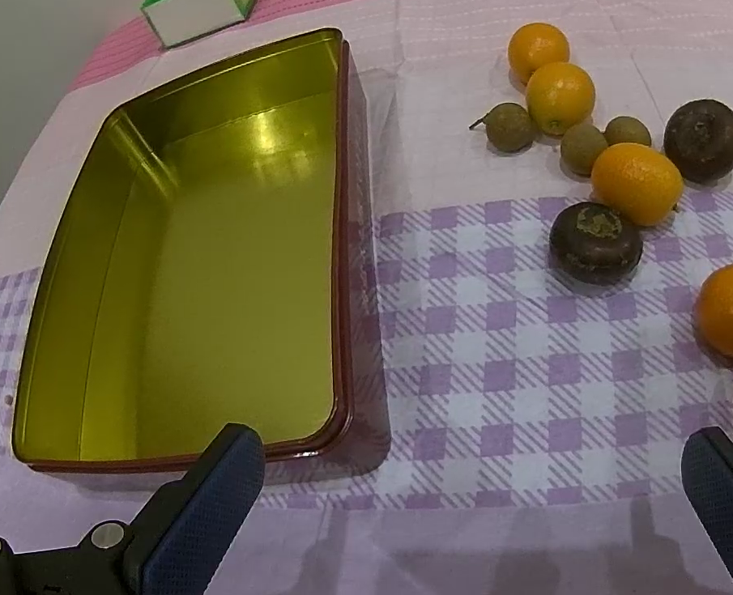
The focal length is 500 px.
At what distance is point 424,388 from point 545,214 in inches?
3.78

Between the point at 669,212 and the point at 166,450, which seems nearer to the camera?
the point at 669,212

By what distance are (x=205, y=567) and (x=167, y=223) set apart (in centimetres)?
24.4

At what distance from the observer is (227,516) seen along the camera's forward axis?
9.3cm

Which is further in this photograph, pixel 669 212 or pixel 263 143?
pixel 263 143

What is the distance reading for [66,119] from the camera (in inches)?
17.25

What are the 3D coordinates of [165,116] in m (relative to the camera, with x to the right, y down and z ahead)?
(-0.142, -0.119, 0.305)

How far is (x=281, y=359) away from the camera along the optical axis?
0.719 feet

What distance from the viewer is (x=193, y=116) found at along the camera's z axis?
1.015ft

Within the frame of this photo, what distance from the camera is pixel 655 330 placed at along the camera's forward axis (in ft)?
0.57

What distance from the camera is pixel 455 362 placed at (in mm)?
195

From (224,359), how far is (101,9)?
0.58m

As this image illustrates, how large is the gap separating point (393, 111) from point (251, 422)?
18.8cm

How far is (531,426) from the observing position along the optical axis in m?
0.17

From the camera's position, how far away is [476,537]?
6.29 inches

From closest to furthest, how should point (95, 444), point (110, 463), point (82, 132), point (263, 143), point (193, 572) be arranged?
point (193, 572), point (110, 463), point (95, 444), point (263, 143), point (82, 132)

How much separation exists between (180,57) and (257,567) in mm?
425

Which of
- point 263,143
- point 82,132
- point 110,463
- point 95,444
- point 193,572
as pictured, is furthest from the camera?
point 82,132

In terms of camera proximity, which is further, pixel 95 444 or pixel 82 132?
pixel 82 132

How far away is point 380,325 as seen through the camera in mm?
213

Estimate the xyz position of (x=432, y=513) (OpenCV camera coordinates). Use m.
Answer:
(0.021, 0.079, 0.169)

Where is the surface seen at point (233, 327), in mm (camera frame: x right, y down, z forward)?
(-65, 14, 236)

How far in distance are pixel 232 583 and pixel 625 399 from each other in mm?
174
